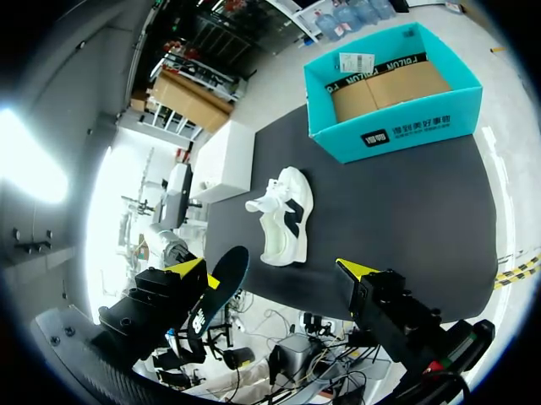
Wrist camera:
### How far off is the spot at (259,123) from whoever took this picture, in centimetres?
~235.2 centimetres

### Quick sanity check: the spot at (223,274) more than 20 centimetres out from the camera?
Yes

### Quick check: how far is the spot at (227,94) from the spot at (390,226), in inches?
~146.4 inches

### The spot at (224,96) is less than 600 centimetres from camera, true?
Yes

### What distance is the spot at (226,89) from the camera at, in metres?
~3.067 metres

